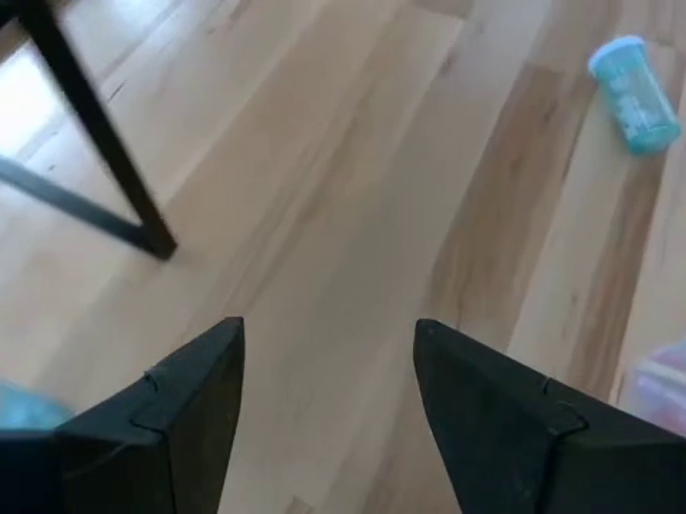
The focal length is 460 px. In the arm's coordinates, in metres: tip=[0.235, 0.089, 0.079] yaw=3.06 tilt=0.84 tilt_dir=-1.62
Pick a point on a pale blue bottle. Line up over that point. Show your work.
Pale blue bottle: pixel (638, 100)
Where the gripper would land: (328, 415)
Offset right in the picture ≈ 0.173 m
Offset up in the picture ≈ 0.160 m
Picture right, in the arm's axes = (cos(yaw), sin(yaw)) = (cos(3.06), sin(3.06)) = (-0.997, 0.082)
Picture up, in the arm's axes = (-sin(yaw), cos(yaw)) = (-0.082, -0.997)
Move = offset right · picture right + offset up · picture up = 0.173 · (-0.997, 0.082) + 0.160 · (-0.082, -0.997) = (-0.186, -0.145) m
New position = tip + move = (0.235, 0.089) + (-0.186, -0.145) = (0.049, -0.056) m
Distance to move = √((-0.186)² + (-0.145)²) = 0.236 m
Lined up already (within 0.02 m)? 0.236 ≥ 0.02, so no
